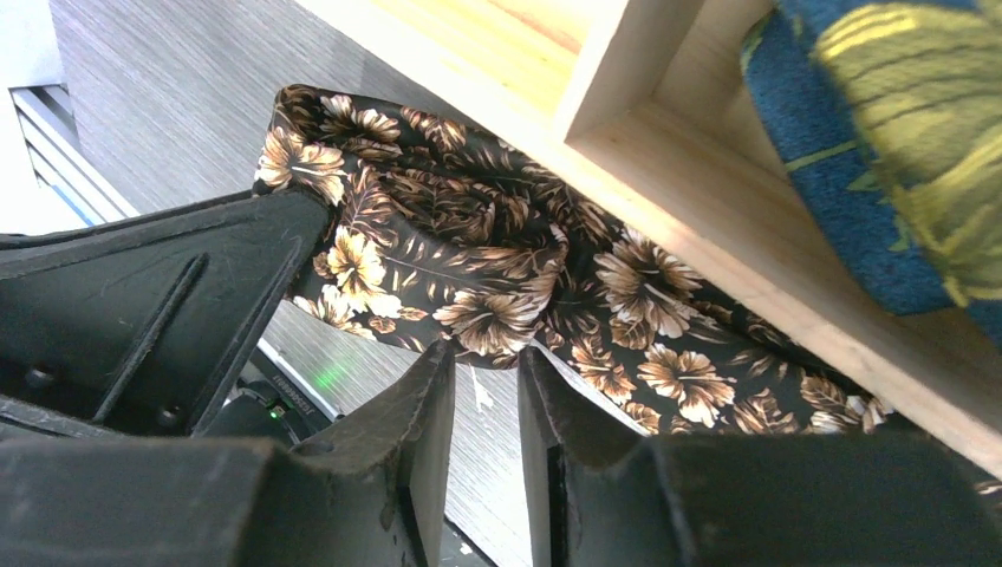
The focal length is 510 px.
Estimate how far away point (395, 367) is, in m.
0.239
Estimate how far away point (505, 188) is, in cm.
14.2
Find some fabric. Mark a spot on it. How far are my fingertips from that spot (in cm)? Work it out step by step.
Where the fingertips would meet: at (484, 352), depth ≈ 14.9 cm
Fabric: at (470, 254), depth ≈ 13.0 cm
Forward = object depth - fingertip depth = 13.0 - 14.9 = -1.9 cm
Right of the fingertips ≈ -0.3 cm
Down from the fingertips ≈ -2.7 cm
Straight-line distance = √(forward² + right² + down²) = √((-1.9)² + (-0.3)² + (-2.7)²) = 3.3 cm
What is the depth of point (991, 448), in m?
0.069
